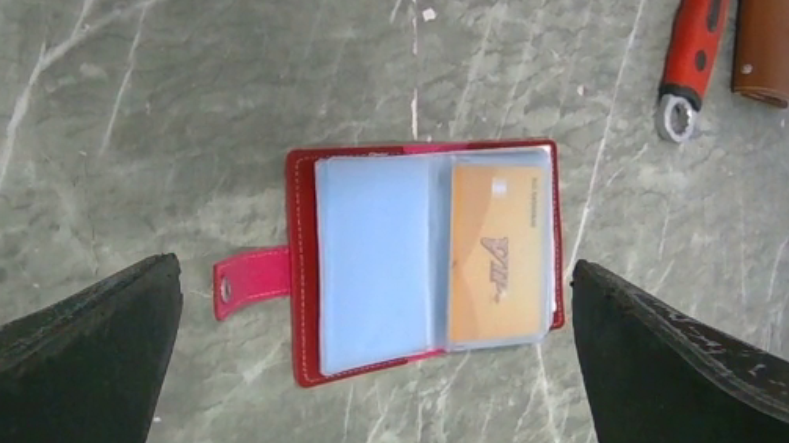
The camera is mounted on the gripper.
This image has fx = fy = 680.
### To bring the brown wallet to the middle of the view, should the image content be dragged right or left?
Left

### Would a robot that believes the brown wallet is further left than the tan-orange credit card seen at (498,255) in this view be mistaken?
Yes

